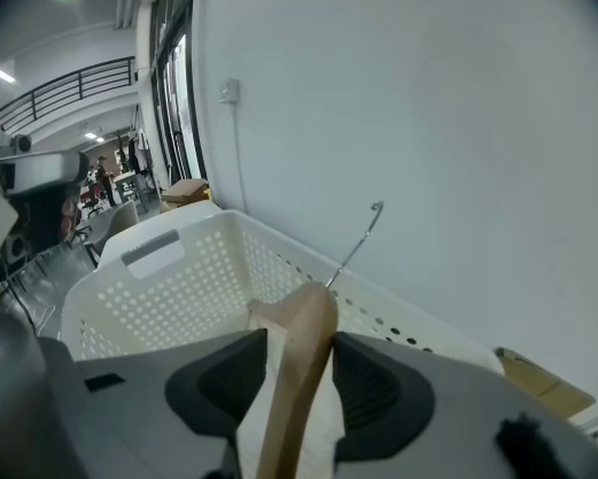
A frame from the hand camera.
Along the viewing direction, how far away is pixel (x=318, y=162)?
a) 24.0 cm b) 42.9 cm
b
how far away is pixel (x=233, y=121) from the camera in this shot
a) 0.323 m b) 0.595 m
b
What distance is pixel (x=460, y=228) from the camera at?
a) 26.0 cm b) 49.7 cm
a
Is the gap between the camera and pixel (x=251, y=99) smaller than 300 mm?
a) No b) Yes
a
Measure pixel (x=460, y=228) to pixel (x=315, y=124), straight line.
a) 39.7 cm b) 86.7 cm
a
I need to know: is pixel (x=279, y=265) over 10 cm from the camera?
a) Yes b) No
a
